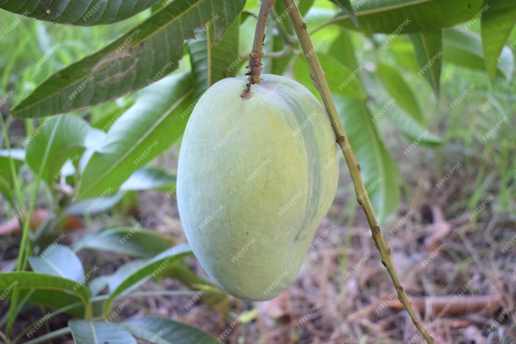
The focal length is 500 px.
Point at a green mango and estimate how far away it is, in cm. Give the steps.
Pixel: (256, 183)
Endpoints: (243, 299), (266, 74)
Span in pixels = √((266 - 243)² + (299 - 74)²) = 226 px
Physical span ≈ 10.9 cm
Depth = focal length × physical span / span in pixels = 500 × 10.9 / 226 = 24.1 cm
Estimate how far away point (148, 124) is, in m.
0.343
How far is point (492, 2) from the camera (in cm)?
28.8
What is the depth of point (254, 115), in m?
0.237
